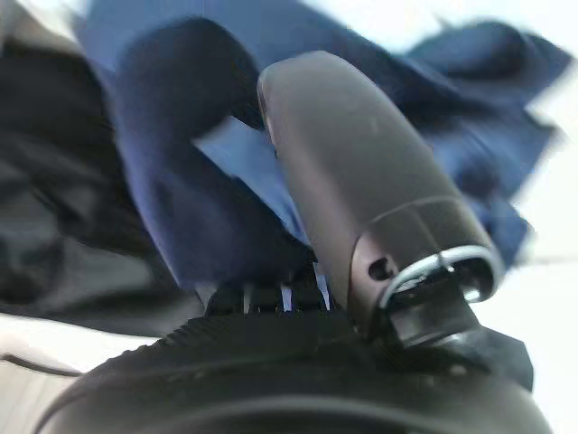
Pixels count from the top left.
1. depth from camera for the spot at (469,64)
~6 inches
